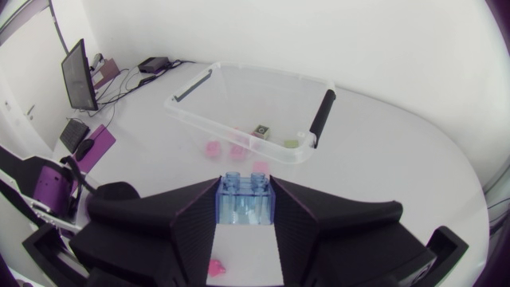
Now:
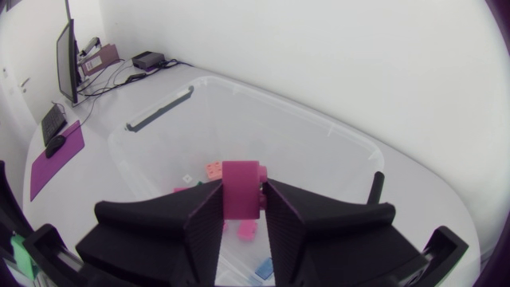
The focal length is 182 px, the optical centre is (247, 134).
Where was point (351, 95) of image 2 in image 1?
[326, 61]
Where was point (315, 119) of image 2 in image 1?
[291, 73]
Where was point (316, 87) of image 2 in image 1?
[299, 60]
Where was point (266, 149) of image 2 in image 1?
[266, 100]
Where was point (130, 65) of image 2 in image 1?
[137, 72]
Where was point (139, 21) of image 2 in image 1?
[137, 33]
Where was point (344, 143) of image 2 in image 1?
[310, 83]
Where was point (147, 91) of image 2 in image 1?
[161, 88]
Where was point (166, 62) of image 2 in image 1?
[171, 63]
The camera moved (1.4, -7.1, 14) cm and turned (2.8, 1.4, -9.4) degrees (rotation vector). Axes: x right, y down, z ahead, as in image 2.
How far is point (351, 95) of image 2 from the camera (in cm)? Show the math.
Same point in image 1: (326, 61)
Lens distortion: too large to triangulate
Estimated depth ≈ 41.4 cm
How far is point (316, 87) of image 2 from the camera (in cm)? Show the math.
Same point in image 1: (299, 60)
Lens distortion: too large to triangulate
Estimated depth ≈ 47.0 cm
